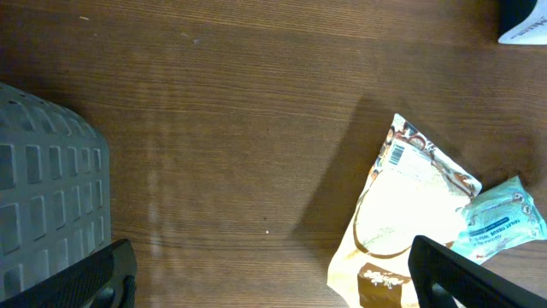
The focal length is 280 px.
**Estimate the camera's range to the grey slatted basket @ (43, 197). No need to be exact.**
20 cm.

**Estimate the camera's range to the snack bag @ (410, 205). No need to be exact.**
32 cm.

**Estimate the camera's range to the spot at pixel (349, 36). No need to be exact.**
34 cm.

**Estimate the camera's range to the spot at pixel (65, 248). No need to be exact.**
23 cm.

